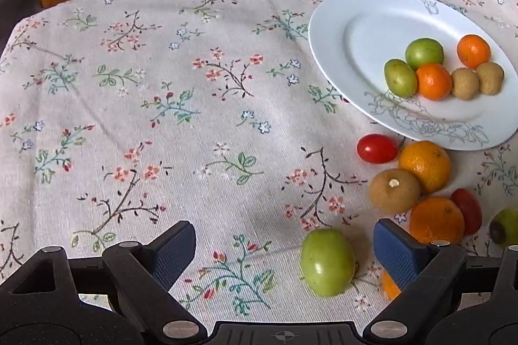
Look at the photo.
1. Looking at the gripper camera image, is the round green fruit at (328, 263) narrower than 2 inches?
Yes.
2. Going by the photo, to move the red fruit at (463, 197) to where the floral cloth at (143, 107) is, would you go right or left?
Left.
3. Compared to the round green fruit at (328, 263), is the red fruit at (463, 197) down or up on screen?
Up.
4. To bring the white plate at (360, 27) to the red fruit at (463, 197), should the robot move it toward the left or the right side of the image?
Right.
